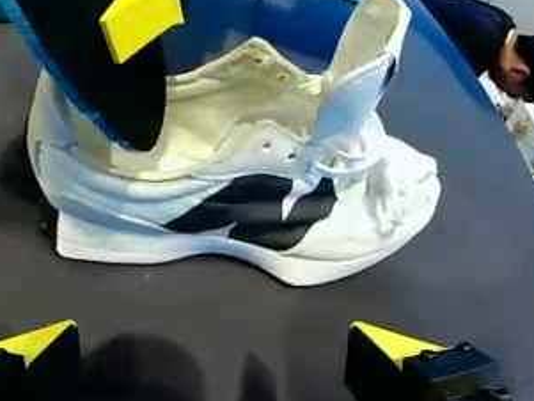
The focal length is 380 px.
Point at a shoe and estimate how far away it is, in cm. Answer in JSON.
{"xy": [274, 169], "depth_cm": 18.2}
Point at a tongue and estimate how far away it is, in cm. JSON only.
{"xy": [359, 78], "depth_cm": 13.2}
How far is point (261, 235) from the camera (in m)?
0.22
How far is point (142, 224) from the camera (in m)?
0.20
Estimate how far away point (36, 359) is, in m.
0.08
